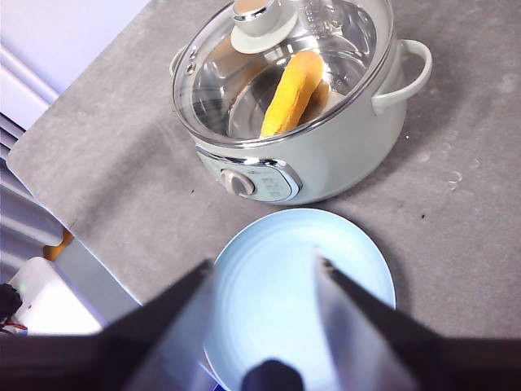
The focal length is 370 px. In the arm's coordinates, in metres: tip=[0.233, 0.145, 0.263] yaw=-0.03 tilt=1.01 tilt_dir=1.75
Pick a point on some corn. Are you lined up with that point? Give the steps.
Corn: at (292, 93)
Going straight down, the gripper lands at: (355, 376)
Error right in the image ≈ -0.020 m
Error up in the image ≈ 0.275 m
Image right, in the arm's axes = (cos(yaw), sin(yaw)) = (cos(-0.03), sin(-0.03)) = (1.000, -0.030)
Image up, in the arm's axes = (-sin(yaw), cos(yaw)) = (0.030, 1.000)
Move = error right * image right + error up * image up = -0.020 * (1.000, -0.030) + 0.275 * (0.030, 1.000) = (-0.012, 0.276) m
Target = tip + move = (0.233, 0.145) + (-0.012, 0.276) = (0.221, 0.421) m
Length of the move = sqrt((-0.012)^2 + 0.276^2) = 0.276 m
Lined up (within 0.02 m)? 0.276 >= 0.02, so no
